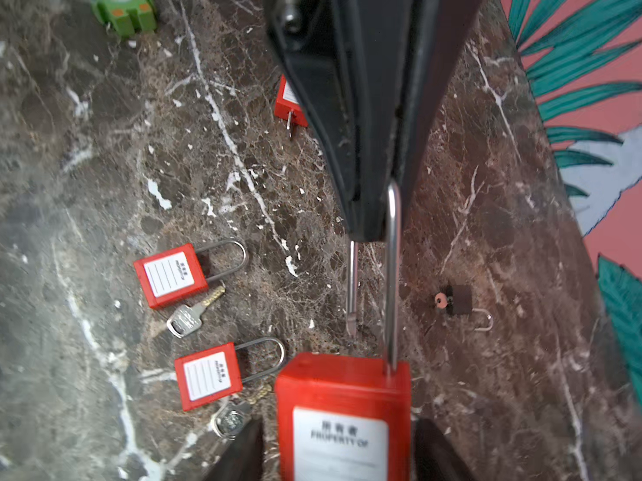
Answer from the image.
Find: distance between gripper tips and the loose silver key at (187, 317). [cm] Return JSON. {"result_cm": 20.6}
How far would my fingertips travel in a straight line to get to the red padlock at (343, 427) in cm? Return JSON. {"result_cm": 1.8}
